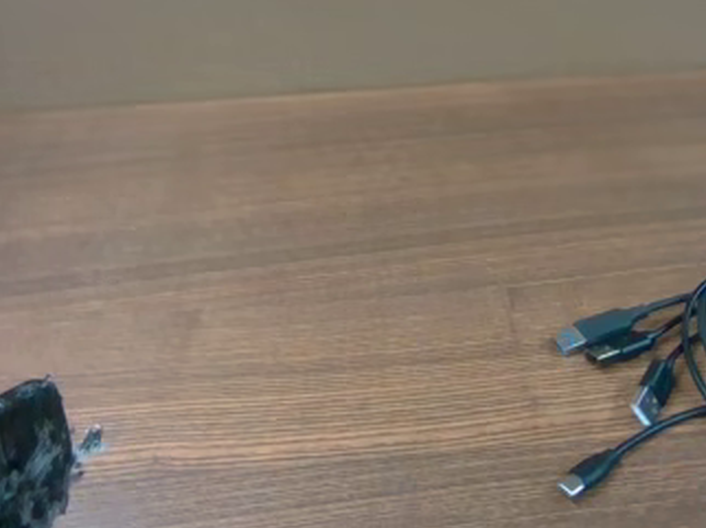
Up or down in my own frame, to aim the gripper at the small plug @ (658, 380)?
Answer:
The gripper should go down.
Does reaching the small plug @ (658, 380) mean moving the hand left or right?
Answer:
Right, I think.
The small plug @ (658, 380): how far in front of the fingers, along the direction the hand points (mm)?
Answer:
Looks like 175 millimetres.
